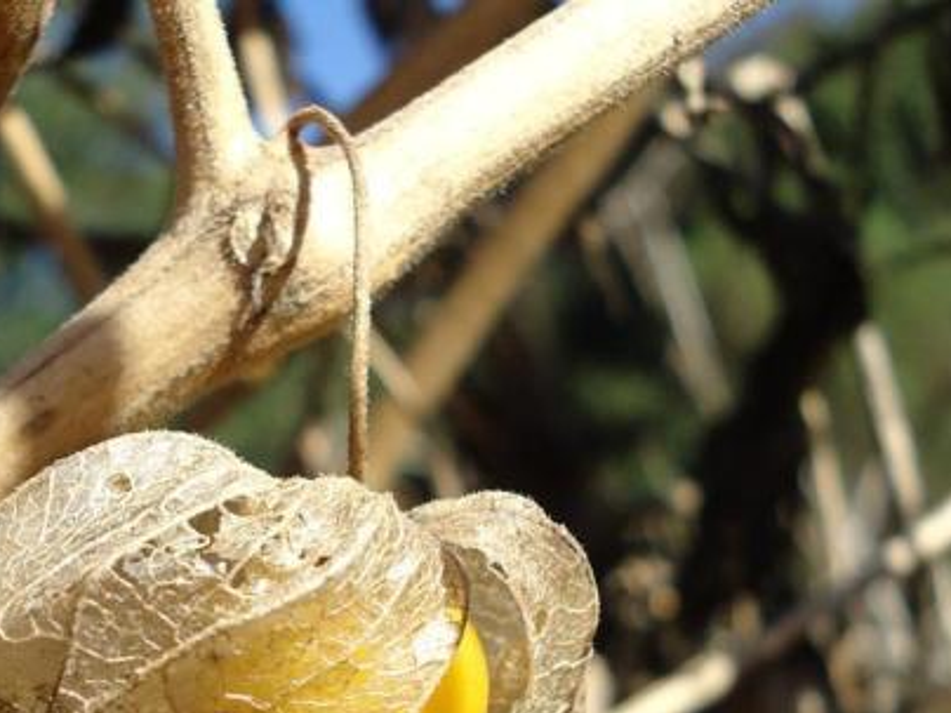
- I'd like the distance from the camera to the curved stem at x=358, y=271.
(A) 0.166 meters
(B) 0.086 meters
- (A) 0.166 meters
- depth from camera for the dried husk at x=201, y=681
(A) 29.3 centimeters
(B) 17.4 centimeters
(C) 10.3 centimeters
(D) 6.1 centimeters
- (B) 17.4 centimeters
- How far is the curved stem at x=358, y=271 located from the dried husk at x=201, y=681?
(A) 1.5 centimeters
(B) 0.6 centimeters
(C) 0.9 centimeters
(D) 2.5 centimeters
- (D) 2.5 centimeters
